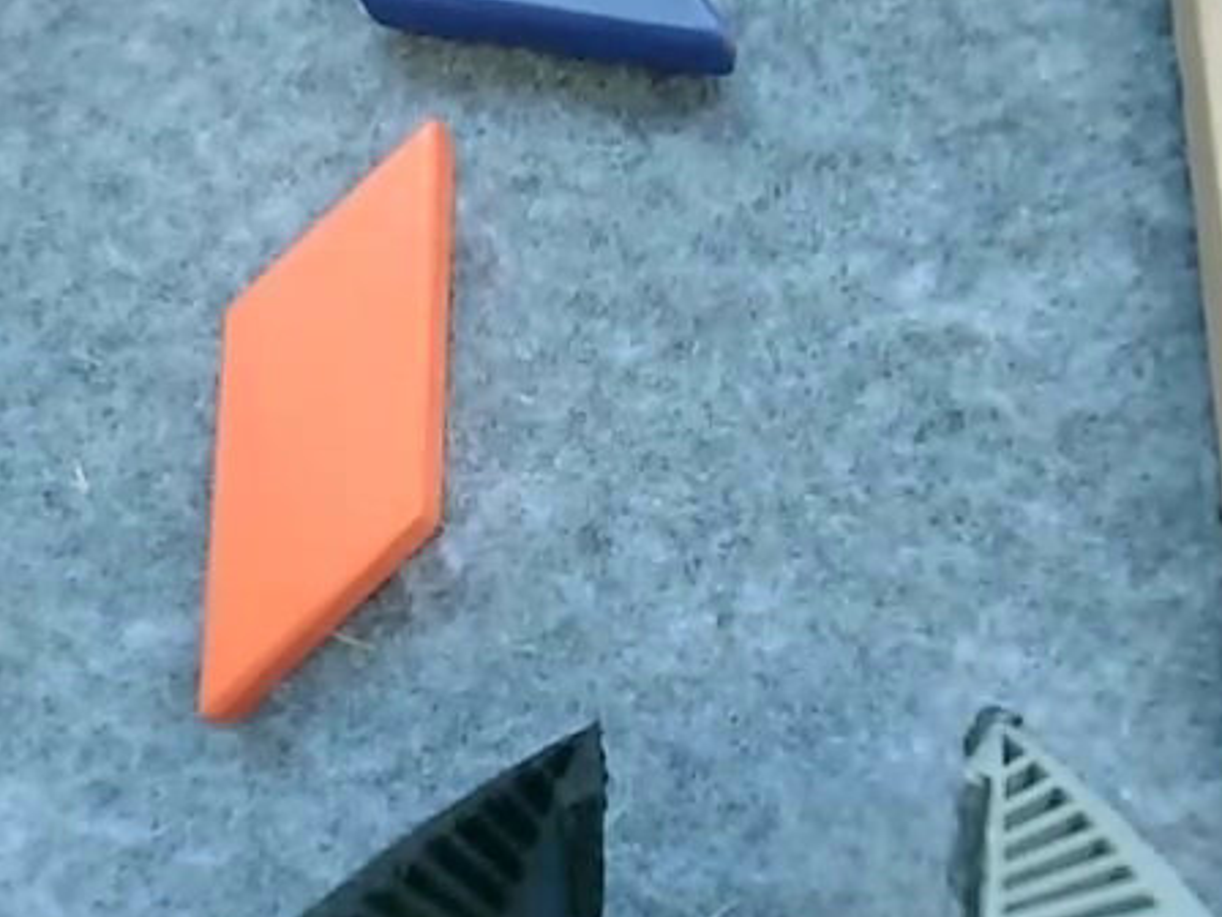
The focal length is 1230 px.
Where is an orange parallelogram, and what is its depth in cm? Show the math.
Position in the image: (334, 342)
Edges: (219, 415), (443, 429)
Apparent span = √((443 − 219)² + (429 − 415)²) = 224 px
Physical span ≈ 2.6 cm
Distance from the camera = focal length × physical span / apparent span = 1230 × 2.6 / 224 = 14.3 cm
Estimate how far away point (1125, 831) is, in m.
0.098
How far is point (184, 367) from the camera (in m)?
0.152
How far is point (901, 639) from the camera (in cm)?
13.7
